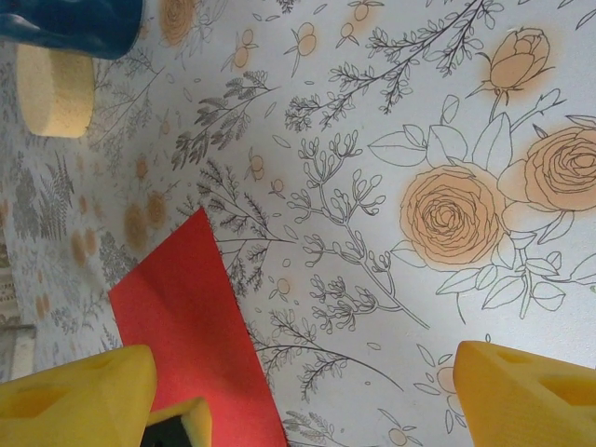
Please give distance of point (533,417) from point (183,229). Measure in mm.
233
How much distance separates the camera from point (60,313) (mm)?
477
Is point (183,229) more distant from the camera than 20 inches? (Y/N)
N
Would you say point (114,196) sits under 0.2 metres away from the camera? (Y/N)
N
